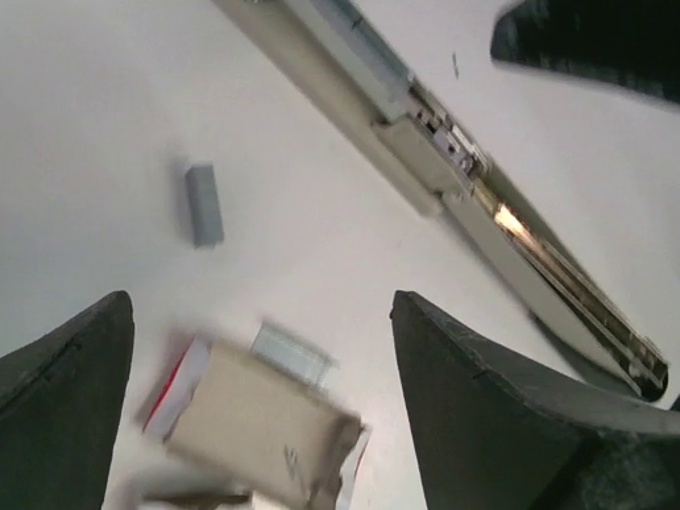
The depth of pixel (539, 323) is 0.292 metres.
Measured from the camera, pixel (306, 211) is 0.237 metres away.
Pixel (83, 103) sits 0.198 metres from the camera.
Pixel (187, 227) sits 0.211 metres from the camera.
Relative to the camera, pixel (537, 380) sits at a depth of 0.093 metres.
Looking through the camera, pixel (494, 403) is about 0.089 metres away.
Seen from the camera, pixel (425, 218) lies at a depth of 0.267 metres.
